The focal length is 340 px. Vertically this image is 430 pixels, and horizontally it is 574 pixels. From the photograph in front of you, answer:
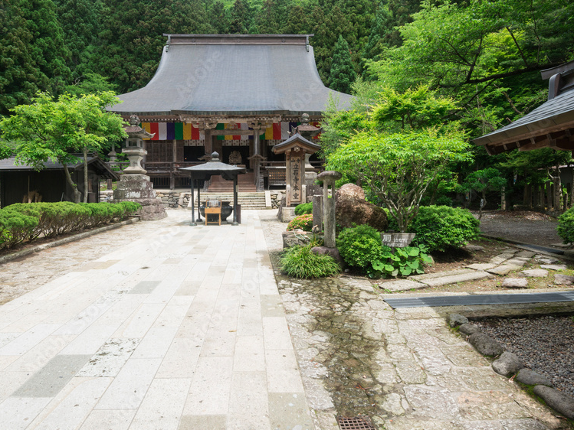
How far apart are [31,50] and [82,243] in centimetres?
1994

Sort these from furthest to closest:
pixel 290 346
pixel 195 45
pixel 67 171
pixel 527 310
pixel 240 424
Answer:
pixel 195 45 > pixel 67 171 > pixel 527 310 > pixel 290 346 > pixel 240 424

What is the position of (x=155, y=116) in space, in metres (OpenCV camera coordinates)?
(-7.69, -5.72, 19.30)

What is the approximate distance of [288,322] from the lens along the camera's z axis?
3.67 meters

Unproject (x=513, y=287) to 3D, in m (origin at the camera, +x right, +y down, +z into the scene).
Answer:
(3.16, 1.01, 5.08)

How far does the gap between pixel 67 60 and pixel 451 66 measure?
93.5 feet

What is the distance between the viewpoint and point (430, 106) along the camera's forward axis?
7390 mm

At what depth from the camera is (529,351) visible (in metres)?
3.13

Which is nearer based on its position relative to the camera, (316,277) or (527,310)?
(527,310)

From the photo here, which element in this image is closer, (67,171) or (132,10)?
(67,171)

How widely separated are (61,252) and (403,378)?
6966 millimetres

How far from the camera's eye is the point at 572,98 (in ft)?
10.5

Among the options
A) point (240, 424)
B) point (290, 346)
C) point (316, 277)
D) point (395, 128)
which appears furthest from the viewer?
point (395, 128)

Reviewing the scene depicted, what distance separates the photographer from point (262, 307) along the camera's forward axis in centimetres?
406

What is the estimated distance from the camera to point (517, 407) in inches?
93.2

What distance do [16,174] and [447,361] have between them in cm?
1485

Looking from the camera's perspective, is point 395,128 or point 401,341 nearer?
point 401,341

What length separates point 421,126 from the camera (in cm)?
806

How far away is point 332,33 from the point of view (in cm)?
2975

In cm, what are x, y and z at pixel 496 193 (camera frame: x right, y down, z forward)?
(972, -104, 1674)

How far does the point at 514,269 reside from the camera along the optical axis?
19.6ft

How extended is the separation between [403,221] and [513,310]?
2724 mm

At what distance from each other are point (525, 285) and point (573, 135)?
274cm
